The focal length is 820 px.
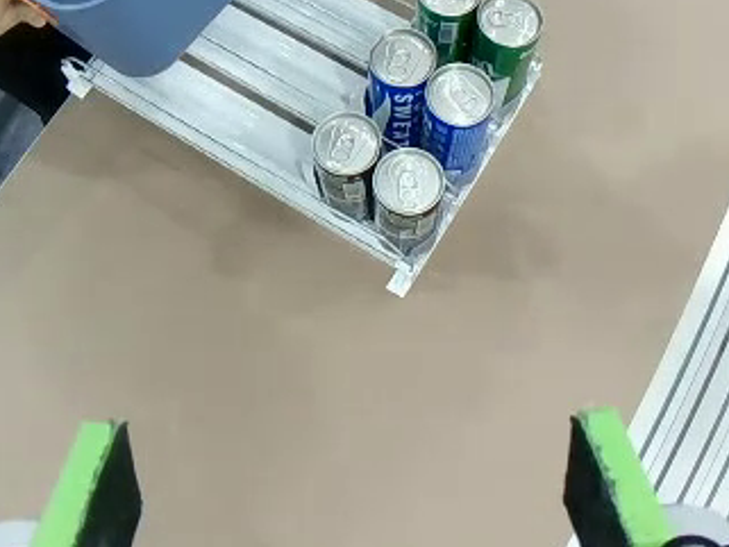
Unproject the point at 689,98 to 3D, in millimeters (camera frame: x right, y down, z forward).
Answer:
(315, -163, 734)

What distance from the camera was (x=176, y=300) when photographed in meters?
0.694

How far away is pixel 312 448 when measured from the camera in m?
0.662

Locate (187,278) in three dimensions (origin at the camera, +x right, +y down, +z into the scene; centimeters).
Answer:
(-15.3, 0.5, 69.9)

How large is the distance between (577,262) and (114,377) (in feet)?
1.350

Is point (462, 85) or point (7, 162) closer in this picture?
point (462, 85)

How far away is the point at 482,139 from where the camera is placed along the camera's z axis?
2.059ft

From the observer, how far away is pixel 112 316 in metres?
0.692

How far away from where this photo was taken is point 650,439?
0.791 metres

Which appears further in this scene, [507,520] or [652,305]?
[652,305]

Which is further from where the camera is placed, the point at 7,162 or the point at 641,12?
the point at 7,162

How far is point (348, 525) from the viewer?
2.115 feet

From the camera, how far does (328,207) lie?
68.3 centimetres

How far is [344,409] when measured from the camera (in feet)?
2.196

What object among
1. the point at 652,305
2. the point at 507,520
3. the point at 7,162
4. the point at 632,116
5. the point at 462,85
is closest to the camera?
the point at 462,85

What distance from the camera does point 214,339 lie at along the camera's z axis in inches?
27.00

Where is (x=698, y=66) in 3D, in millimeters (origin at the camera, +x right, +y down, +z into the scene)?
(331, -197, 743)

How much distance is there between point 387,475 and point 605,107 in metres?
0.387

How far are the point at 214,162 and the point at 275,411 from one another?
23.1 cm

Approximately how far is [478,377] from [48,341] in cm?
37.3

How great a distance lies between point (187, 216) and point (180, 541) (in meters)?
0.282

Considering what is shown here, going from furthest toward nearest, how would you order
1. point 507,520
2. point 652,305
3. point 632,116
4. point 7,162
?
point 7,162
point 632,116
point 652,305
point 507,520

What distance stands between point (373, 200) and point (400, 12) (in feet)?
0.750
